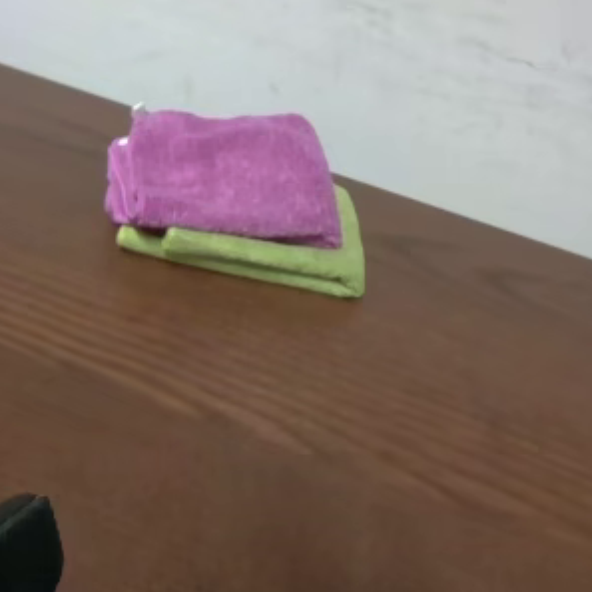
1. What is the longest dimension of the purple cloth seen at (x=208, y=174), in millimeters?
Maybe 153 millimeters.
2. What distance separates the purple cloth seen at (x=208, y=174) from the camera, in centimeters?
Roughly 44.0 centimeters.
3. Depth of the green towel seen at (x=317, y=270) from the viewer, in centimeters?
About 44.1 centimeters from the camera.
